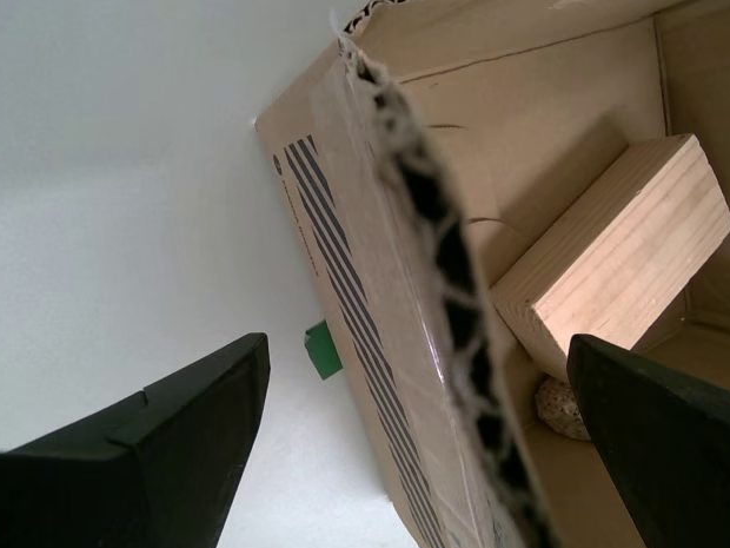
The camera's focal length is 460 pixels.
depth diff the surface at <318, 338> - the surface at <714, 490>:
0.147 meters.
the surface at <662, 41> minus the surface at <178, 534> depth:
0.178 meters.
the surface at <72, 60> depth estimate:
0.165 meters.
the surface at <655, 173> range from camera:
0.212 meters.
the surface at <345, 332> distance to camera:
0.180 meters.
range the surface at <178, 534> to the surface at <318, 338>:
0.142 meters.
